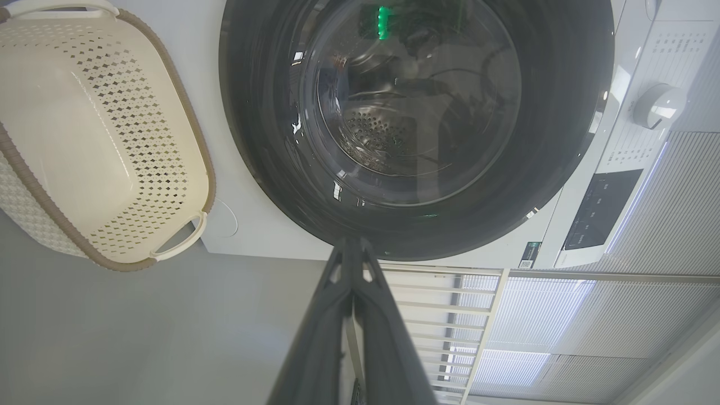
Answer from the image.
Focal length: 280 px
Q1. Who's farther from the camera here, the surface at 230,162 or the surface at 649,107? Tell me briefly.
A1. Looks like the surface at 230,162.

Q2. How far off is the surface at 139,381 from whoever took this picture? Tell me briefly.
A2. It's 43.8 cm away.

Q3. Determine the distance from the surface at 649,107 to the surface at 639,39. Tell me briefly.
A3. I'd say 8.5 cm.

Q4. How far does the camera sit from the surface at 283,52? Tell me briefly.
A4. The camera is 32.1 cm from the surface at 283,52.

Q5. what is distance between the surface at 230,162 and the surface at 184,302
Tell me briefly.
A5. roughly 31.9 cm

Q6. The surface at 184,302 vs the surface at 639,39: how much deeper into the scene is the first? Tell me briefly.
A6. Around 26.3 cm, I think.

Q7. In this picture, how far from the camera is the surface at 308,148? Tell me briefly.
A7. Estimated at 39.6 cm.

